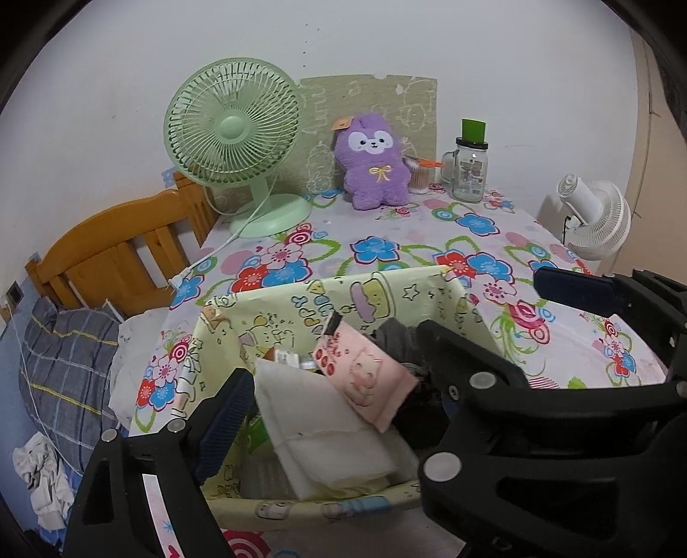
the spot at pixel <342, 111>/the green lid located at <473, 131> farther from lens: spot at pixel <342, 111>
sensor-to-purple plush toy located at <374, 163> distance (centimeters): 46
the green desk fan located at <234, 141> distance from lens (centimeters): 30
